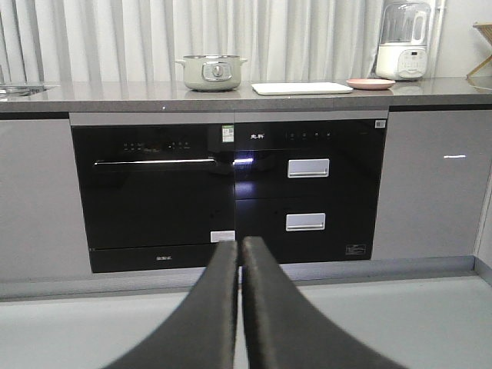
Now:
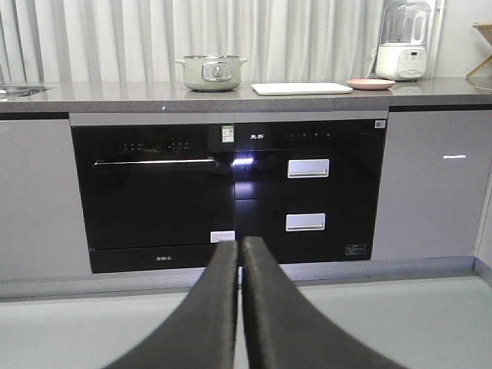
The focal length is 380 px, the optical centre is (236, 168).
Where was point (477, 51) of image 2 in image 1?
[477, 50]
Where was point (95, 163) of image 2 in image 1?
[95, 163]
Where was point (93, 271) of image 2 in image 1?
[93, 271]
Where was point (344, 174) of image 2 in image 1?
[344, 174]
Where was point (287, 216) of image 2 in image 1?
[288, 216]
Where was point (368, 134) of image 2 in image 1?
[368, 133]
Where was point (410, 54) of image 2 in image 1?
[411, 54]
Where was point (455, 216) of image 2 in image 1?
[455, 216]
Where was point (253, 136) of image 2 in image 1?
[253, 136]
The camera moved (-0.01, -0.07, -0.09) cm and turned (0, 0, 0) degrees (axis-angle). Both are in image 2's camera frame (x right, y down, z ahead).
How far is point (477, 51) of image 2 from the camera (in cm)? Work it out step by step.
Match in image 1: (477, 50)
Lens distortion: small
Corrected for the turn = (477, 50) rotated by (0, 0, 0) degrees = (477, 50)
Shift in y = 50 − 51 = -1 px, too small to triangulate
Depth ≈ 202.9 cm
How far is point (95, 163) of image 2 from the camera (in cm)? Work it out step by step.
Match in image 1: (95, 163)
Lens distortion: small
Corrected for the turn = (95, 163) rotated by (0, 0, 0) degrees = (95, 163)
Shift in x = 95 − 95 = 0 px, too small to triangulate
Depth ≈ 141.6 cm
